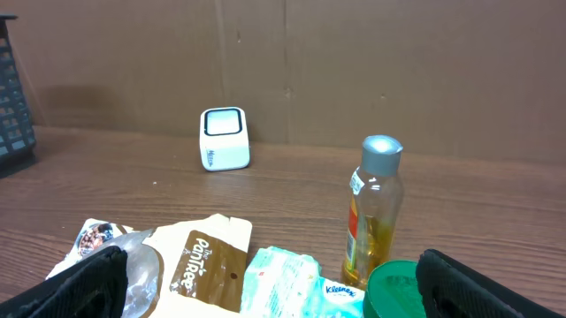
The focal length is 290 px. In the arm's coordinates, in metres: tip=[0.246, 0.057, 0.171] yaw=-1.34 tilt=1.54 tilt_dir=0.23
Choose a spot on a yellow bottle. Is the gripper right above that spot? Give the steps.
Yellow bottle: pixel (376, 185)
Spot straight below the gripper: below the image
Gap right in the image ≈ 0.077 m
Gap up in the image ≈ 0.136 m
Image right, in the arm's axes = (cos(yaw), sin(yaw)) = (cos(-1.34), sin(-1.34)) = (0.229, -0.973)
Image up, in the arm's axes = (-sin(yaw), cos(yaw)) = (0.973, 0.229)
Move = gap right · image right + gap up · image up = 0.077 · (0.229, -0.973) + 0.136 · (0.973, 0.229) = (0.150, -0.044) m
New position = tip + move = (0.246, 0.057) + (0.150, -0.044) = (0.396, 0.013) m
Length of the move = √(0.150² + (-0.044)²) = 0.156 m
Lined up (within 0.02 m)? 0.156 ≥ 0.02, so no
